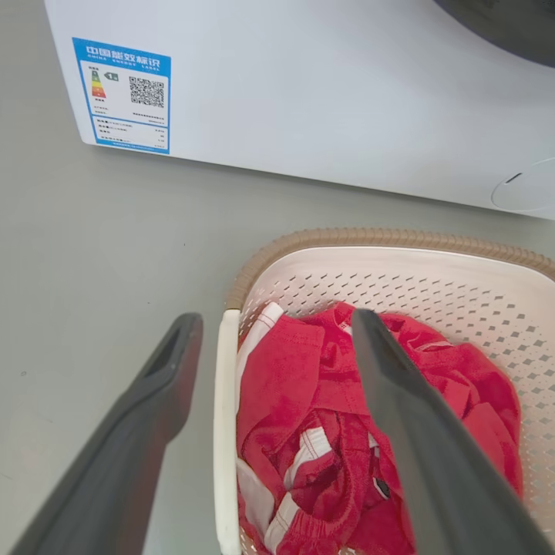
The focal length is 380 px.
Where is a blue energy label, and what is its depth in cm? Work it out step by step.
Position in the image: (126, 95)
Edge pixels: (85, 96), (170, 96)
Apparent size = 170 - 85 = 85 px
Physical size ≈ 6.6 cm
Depth = focal length * physical size / apparent size = 380 * 6.6 / 85 = 29.5 cm
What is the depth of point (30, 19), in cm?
43.9
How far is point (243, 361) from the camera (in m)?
0.286
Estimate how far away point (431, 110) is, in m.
0.300
